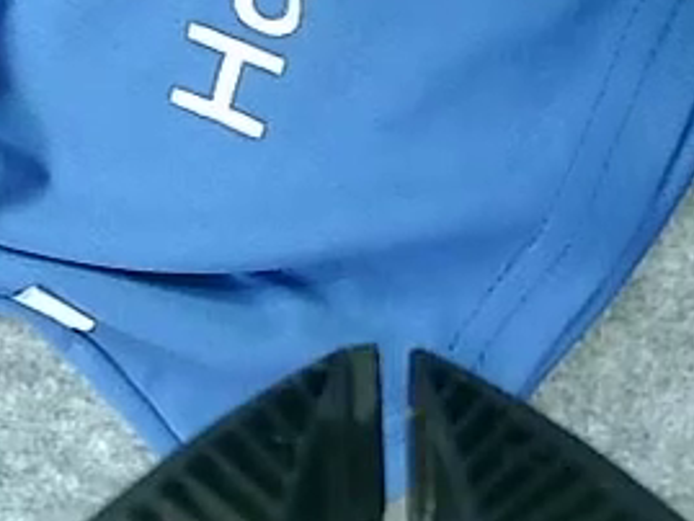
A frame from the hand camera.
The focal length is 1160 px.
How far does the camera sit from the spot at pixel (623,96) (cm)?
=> 21.0
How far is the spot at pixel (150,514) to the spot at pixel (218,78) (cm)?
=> 13.2
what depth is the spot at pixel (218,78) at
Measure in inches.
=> 8.9
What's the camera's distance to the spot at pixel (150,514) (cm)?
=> 10.8
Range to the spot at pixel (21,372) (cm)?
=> 25.9
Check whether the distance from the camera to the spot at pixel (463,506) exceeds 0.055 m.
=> Yep.
